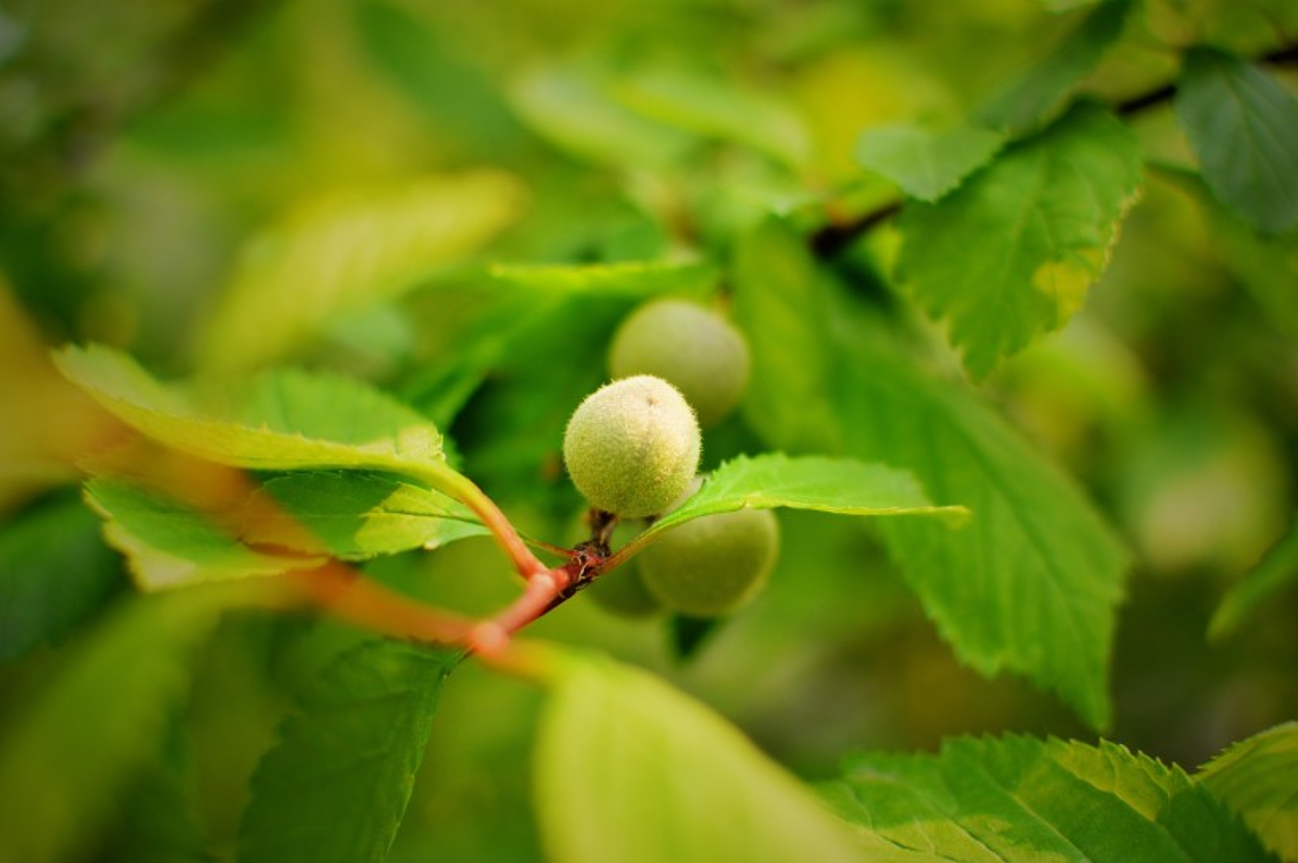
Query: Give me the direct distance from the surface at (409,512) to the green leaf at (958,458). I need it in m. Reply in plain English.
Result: About 0.073 m.
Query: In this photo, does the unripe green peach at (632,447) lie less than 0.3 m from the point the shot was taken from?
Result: Yes
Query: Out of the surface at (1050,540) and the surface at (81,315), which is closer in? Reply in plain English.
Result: The surface at (1050,540) sits closer.
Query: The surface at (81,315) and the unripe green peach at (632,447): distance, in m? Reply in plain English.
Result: roughly 0.126 m
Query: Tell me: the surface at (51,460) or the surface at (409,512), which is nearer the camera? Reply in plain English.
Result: I'd say the surface at (409,512).
